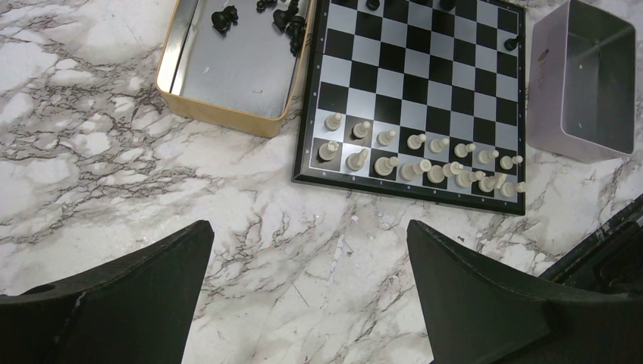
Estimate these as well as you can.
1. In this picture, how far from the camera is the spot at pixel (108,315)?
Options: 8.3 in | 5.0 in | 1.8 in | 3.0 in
3.0 in
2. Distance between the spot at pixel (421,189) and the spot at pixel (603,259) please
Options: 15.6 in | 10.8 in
10.8 in
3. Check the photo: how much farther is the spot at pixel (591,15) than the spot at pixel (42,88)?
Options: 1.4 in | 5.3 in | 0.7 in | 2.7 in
5.3 in
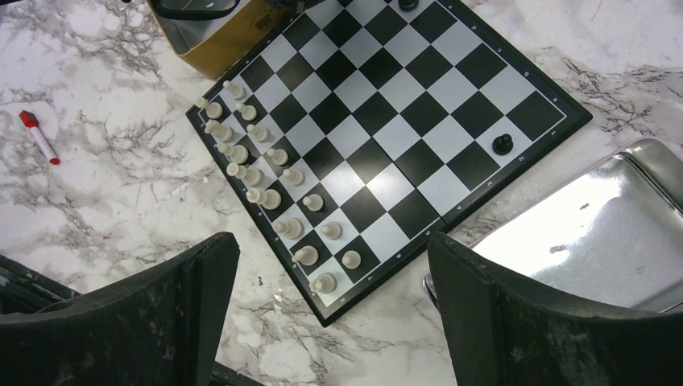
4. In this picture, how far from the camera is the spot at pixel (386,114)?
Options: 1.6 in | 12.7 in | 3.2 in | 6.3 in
12.7 in
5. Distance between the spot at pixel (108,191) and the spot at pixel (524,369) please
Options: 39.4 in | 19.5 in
19.5 in
